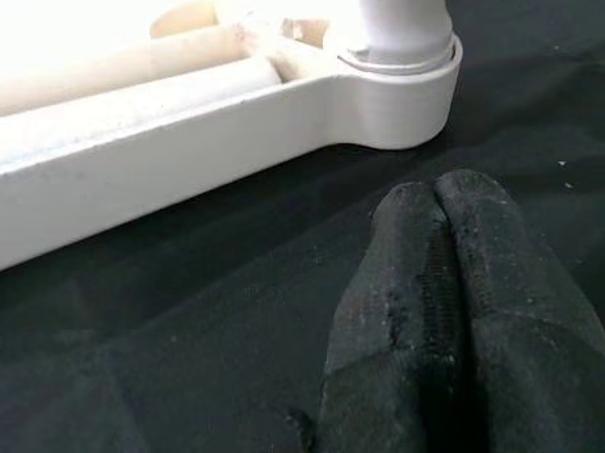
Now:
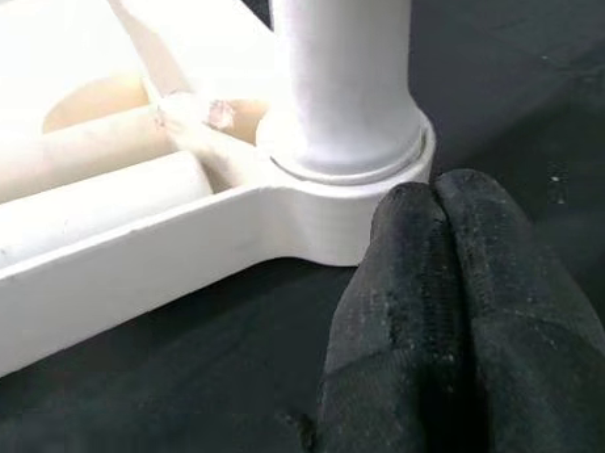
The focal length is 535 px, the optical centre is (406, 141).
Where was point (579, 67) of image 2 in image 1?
[591, 58]
